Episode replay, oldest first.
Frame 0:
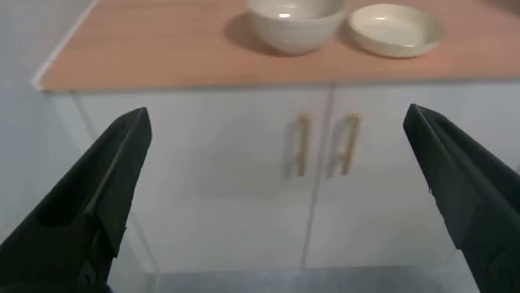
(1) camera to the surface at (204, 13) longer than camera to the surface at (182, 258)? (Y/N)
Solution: N
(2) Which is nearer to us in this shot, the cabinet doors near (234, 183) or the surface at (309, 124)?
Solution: the surface at (309, 124)
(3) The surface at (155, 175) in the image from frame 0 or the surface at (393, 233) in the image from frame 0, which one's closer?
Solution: the surface at (155, 175) in the image from frame 0
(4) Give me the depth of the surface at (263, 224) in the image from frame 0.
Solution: ~691 mm
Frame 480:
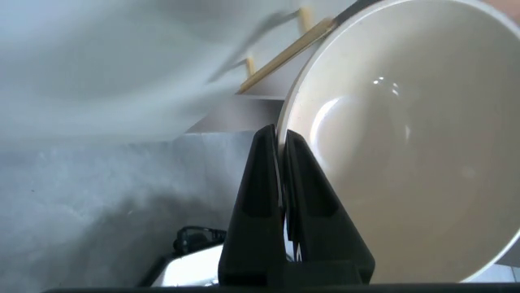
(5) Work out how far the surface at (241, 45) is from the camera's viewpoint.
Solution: ~272 mm
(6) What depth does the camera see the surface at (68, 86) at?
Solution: ~295 mm
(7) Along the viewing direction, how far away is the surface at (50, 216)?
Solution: ~628 mm
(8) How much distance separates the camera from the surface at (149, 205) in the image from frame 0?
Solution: ~633 mm
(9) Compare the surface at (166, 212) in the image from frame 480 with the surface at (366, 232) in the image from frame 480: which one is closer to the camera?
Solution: the surface at (366, 232) in the image from frame 480
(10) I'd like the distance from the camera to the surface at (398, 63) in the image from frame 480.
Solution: ~166 mm
